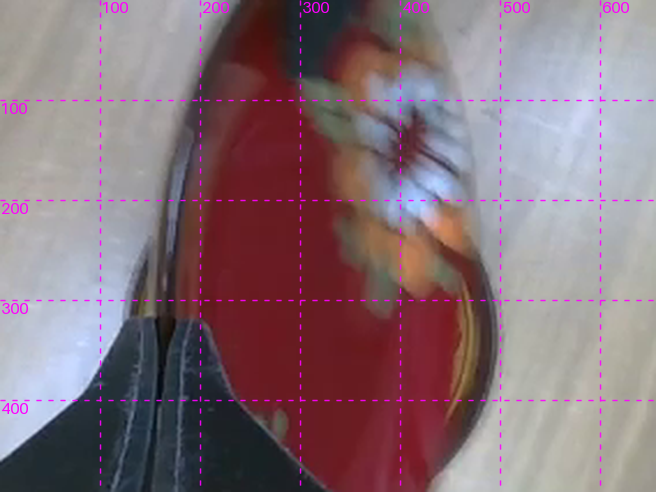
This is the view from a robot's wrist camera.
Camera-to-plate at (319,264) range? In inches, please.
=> 8.3
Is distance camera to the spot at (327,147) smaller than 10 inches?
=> yes
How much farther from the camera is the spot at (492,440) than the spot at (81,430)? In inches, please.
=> 11.8
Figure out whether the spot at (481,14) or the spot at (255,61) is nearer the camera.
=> spot at (255,61)
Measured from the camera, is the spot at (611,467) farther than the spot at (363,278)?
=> yes
